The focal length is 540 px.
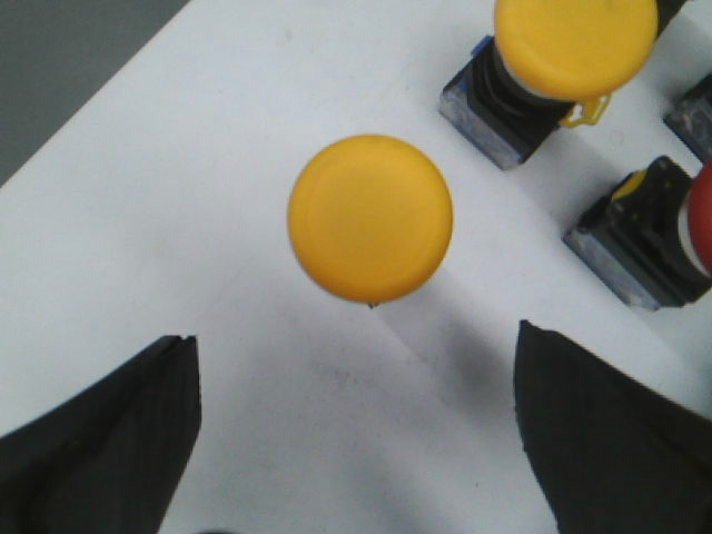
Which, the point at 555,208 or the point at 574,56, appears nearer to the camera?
the point at 574,56

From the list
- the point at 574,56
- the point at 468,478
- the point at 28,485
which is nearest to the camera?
the point at 28,485

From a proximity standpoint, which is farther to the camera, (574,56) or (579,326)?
(579,326)

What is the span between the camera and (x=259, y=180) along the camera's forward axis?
20.1 cm

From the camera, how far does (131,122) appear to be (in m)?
0.202

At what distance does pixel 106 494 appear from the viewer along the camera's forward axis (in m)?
0.076

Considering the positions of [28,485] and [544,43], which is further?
[544,43]

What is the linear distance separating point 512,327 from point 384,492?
73 millimetres

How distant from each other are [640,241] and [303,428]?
125 millimetres

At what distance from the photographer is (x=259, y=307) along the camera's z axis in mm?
197

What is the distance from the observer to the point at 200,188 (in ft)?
0.657

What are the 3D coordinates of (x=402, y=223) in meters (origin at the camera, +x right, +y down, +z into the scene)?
(0.010, -0.004, 0.123)

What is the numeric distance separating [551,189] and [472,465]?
0.337ft

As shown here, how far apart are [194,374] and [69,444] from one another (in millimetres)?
43

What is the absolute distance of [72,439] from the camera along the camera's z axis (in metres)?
0.070

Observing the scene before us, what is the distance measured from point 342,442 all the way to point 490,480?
53 mm

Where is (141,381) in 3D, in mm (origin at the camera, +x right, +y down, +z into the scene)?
(-35, 23, 89)

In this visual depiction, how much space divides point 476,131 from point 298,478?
0.136 metres

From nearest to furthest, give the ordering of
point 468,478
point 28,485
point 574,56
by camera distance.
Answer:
point 28,485 < point 574,56 < point 468,478

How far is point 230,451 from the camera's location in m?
0.192

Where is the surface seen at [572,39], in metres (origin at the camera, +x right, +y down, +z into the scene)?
(0.050, -0.047, 0.128)

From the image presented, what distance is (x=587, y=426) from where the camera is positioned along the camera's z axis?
9.0cm

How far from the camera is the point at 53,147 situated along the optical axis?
201 mm
